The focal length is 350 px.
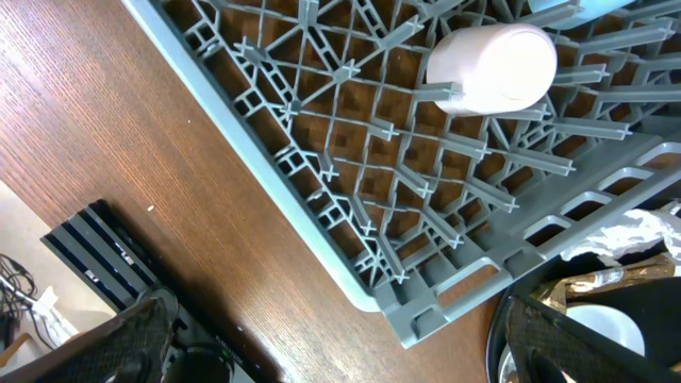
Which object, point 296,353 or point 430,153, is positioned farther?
point 296,353

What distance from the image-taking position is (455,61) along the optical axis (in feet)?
0.853

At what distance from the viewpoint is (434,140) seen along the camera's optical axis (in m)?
0.338

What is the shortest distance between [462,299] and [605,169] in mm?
184

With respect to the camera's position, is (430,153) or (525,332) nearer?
(525,332)

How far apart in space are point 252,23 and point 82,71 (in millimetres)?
156

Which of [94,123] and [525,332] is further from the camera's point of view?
[94,123]

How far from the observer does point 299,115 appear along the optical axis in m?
0.321

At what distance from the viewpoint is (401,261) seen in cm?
36.9

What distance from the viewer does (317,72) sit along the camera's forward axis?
0.309 meters

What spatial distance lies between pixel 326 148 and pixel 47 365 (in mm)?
279

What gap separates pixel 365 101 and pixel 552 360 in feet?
0.923

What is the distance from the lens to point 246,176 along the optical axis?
1.112ft

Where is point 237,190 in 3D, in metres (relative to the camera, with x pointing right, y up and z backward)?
(-0.102, 0.001, -0.342)

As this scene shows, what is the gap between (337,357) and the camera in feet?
1.336

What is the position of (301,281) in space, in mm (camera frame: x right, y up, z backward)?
(-43, -97, -376)

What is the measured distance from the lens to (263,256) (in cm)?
36.3

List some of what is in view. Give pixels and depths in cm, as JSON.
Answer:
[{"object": "pink cup", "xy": [495, 69], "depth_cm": 23.2}, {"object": "dishwasher rack", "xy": [351, 160], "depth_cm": 33.6}]
